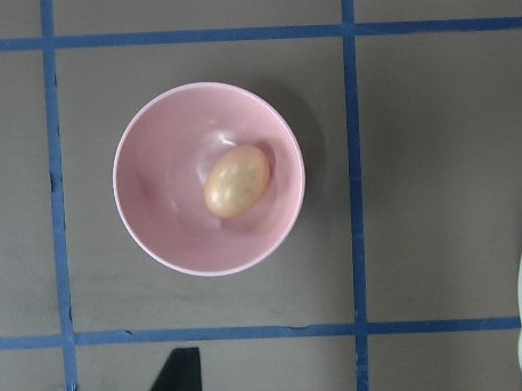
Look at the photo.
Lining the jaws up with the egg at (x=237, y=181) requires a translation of 0.07 metres left and 0.02 metres up.
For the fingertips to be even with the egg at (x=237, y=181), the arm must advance 0.23 metres.
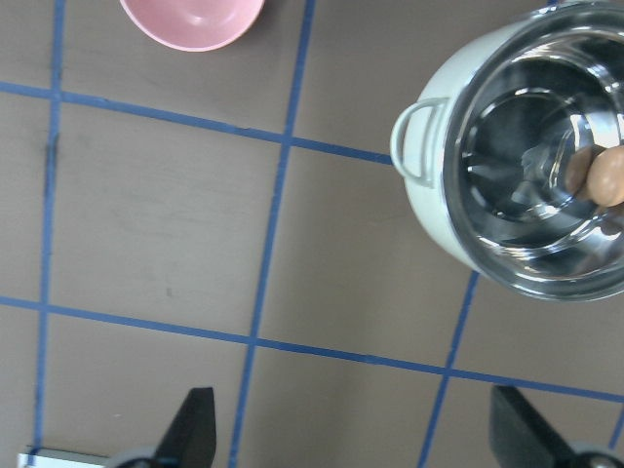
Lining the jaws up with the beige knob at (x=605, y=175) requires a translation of 0.25 metres right and 0.09 metres up.
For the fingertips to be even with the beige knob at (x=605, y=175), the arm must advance 0.26 metres.
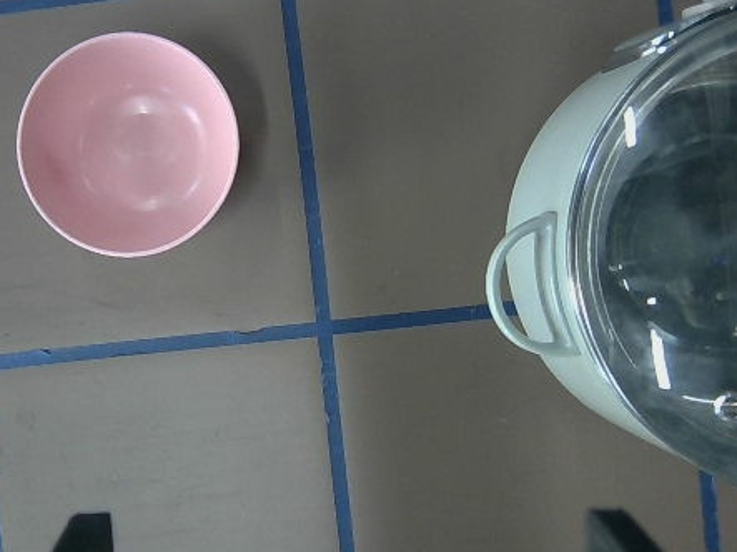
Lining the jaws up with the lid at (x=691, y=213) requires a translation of 0.23 metres right and 0.05 metres up.
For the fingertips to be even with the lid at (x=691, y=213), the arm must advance 0.30 metres.
